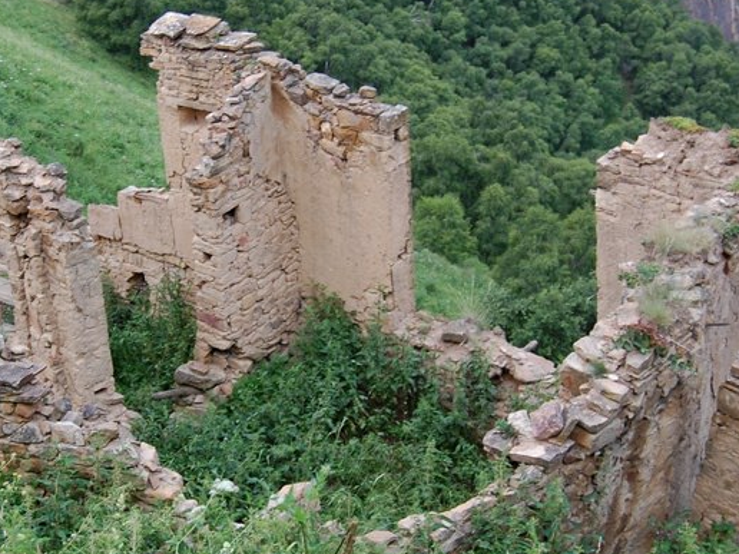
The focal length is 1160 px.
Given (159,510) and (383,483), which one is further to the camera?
(383,483)

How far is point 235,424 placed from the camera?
864cm

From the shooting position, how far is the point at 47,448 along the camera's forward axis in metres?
6.02

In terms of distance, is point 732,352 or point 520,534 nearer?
point 520,534

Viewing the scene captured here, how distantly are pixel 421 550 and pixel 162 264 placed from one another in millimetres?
5380

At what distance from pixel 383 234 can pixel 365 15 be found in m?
24.6

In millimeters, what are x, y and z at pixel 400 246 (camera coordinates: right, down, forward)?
(249, -250, 9746)

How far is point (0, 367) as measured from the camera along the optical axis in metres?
6.18

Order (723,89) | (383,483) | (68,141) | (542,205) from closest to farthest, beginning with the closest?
(383,483) < (68,141) < (542,205) < (723,89)

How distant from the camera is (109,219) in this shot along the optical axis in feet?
35.2

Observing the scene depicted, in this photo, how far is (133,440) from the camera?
6.65 meters

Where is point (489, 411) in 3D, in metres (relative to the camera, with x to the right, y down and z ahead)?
(0.89, 1.01, 8.85)

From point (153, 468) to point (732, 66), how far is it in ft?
116

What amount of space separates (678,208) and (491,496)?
4.75m

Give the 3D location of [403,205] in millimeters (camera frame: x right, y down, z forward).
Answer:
(270, -590, 9660)

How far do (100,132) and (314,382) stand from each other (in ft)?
37.5

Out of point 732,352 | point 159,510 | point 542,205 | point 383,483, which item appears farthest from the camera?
point 542,205

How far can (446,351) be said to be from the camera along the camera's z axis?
31.0 ft

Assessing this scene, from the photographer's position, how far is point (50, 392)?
632 centimetres

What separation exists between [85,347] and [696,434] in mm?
4502

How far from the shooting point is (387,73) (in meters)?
30.2

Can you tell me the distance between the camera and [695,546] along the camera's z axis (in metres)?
5.89
